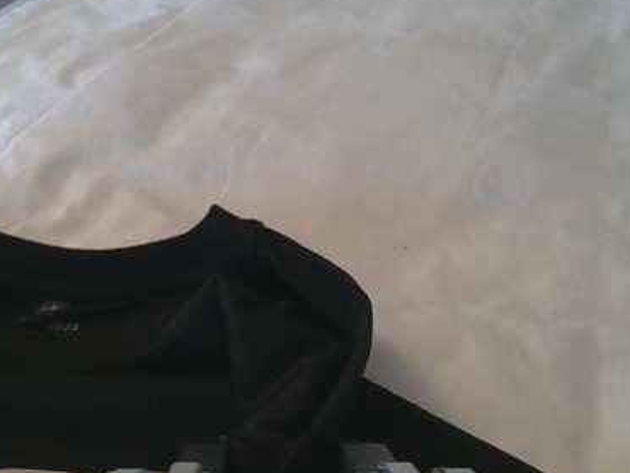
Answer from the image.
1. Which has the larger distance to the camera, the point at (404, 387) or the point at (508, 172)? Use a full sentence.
Of the point at (404, 387) and the point at (508, 172), the more remote from the camera is the point at (508, 172).
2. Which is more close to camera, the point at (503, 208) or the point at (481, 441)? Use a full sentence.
From the camera's viewpoint, the closer of the point at (503, 208) and the point at (481, 441) is the point at (481, 441).
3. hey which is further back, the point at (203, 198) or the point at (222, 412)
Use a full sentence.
For the point at (203, 198) versus the point at (222, 412), the deeper object is the point at (203, 198).
